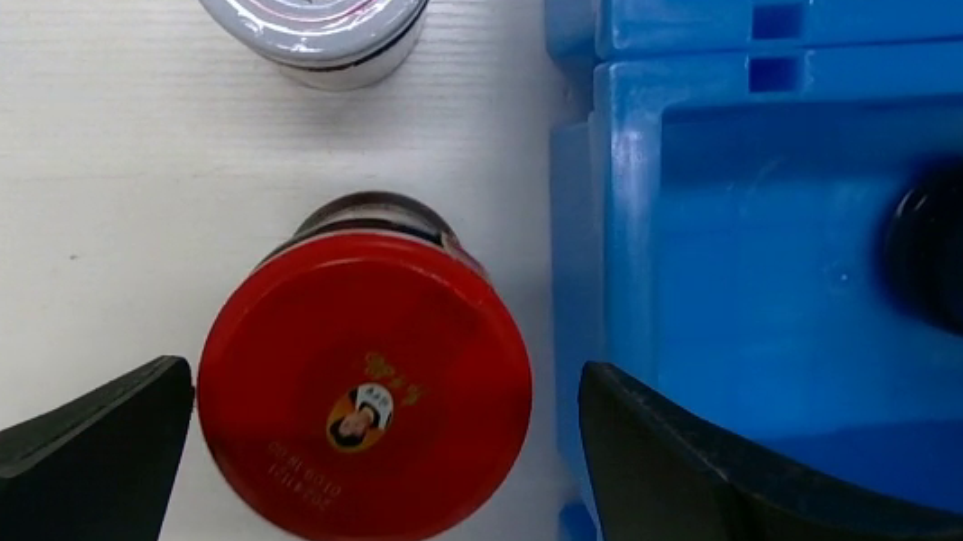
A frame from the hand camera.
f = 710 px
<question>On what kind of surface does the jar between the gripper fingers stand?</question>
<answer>A whitish surface with faint grain</answer>
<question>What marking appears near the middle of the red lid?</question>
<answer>The lid bears a small oval emblem showing a person's portrait, with gold-coloured lettering beside it.</answer>
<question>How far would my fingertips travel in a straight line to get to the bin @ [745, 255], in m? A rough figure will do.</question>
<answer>0.18</answer>
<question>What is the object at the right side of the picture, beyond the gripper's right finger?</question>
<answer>A blue plastic bin</answer>
